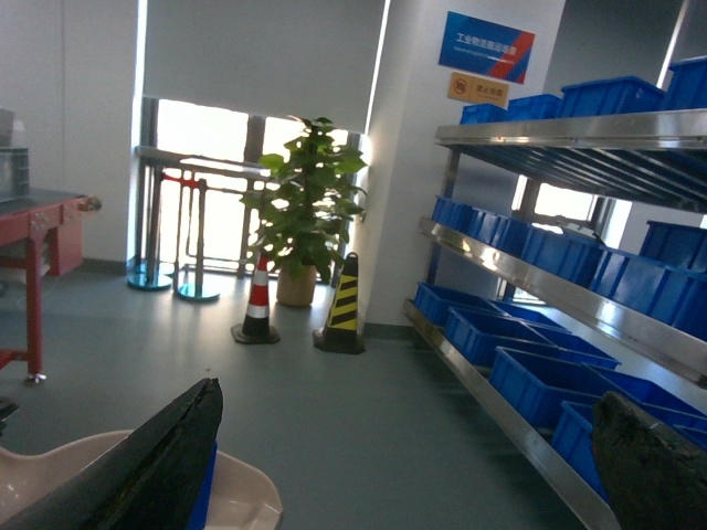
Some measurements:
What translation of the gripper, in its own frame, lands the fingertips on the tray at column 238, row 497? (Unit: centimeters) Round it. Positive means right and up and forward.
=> (-11, -28, 15)
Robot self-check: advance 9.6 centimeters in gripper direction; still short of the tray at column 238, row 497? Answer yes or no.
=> Yes.
